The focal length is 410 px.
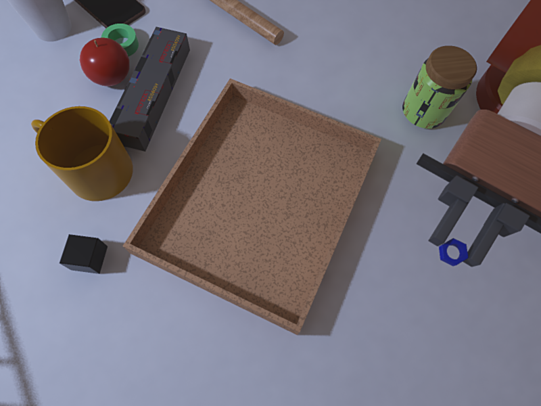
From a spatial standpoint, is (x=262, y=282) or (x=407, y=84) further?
(x=407, y=84)

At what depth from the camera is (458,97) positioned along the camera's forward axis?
0.540 metres

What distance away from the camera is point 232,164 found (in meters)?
0.572

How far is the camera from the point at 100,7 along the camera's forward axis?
0.672m

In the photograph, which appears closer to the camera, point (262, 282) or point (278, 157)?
point (262, 282)

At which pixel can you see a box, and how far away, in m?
(149,88), 0.578 m

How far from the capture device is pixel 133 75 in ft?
1.923

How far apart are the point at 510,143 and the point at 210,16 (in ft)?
1.710

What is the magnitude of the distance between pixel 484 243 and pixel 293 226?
0.830 ft

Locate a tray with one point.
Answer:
[257,204]

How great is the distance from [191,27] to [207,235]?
0.358m

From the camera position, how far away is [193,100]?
615mm

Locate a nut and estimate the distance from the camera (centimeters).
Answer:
(460, 247), 33.8 centimeters

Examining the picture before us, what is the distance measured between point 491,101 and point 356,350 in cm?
39.9

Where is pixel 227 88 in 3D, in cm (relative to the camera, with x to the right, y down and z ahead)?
(-6.1, -16.1, 58.5)

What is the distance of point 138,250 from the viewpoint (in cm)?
49.0

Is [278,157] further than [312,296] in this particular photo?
Yes

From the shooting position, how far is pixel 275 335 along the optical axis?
488mm

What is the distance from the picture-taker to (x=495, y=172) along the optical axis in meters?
0.334

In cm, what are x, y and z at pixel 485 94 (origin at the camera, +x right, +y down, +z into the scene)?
(31.3, -15.8, 60.1)
